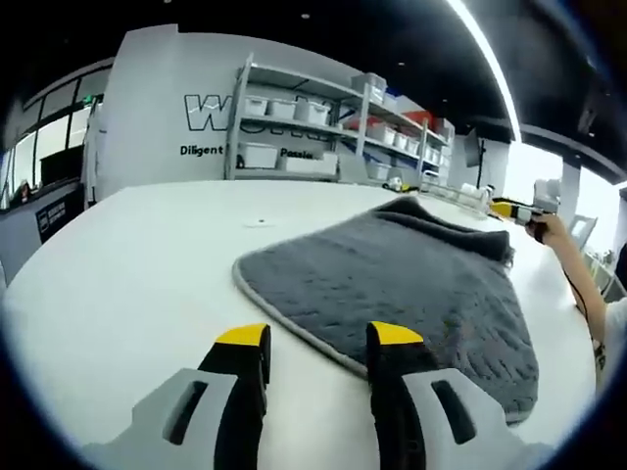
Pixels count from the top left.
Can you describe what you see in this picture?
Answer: Your two yellow-tipped gripper fingers are in front of a dark grey cloth on a white table, with shelves of bins against the wall behind and a person's arm at the right holding a device.
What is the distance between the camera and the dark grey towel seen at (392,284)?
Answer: 8.0 in
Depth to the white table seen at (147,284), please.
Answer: 5.8 in
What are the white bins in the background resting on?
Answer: The metal shelves
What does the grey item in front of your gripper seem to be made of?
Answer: It seems to be made of soft, fuzzy fabric.
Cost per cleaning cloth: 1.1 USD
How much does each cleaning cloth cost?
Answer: Each cleaning cloth costs 1.1 USD.
